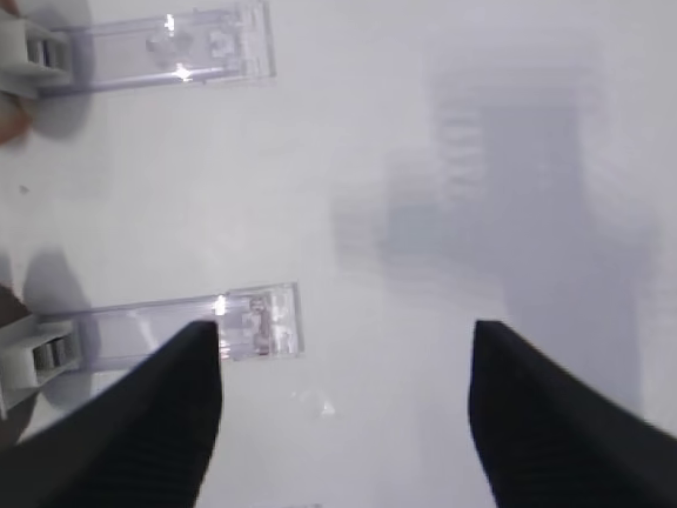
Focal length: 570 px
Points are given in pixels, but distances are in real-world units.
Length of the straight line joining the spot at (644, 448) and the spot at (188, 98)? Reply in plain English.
The spot at (644, 448) and the spot at (188, 98) are 27.3 cm apart.

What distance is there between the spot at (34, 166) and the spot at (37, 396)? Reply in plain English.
The distance separating the spot at (34, 166) and the spot at (37, 396) is roughly 12.0 cm.

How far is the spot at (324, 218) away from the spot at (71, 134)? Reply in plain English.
The distance separating the spot at (324, 218) and the spot at (71, 134) is roughly 13.9 cm.

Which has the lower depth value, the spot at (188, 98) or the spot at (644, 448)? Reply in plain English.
Between the spot at (188, 98) and the spot at (644, 448), the lens is nearest to the spot at (644, 448).

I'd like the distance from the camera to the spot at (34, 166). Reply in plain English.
The estimated depth of the spot at (34, 166) from the camera is 30.5 cm.

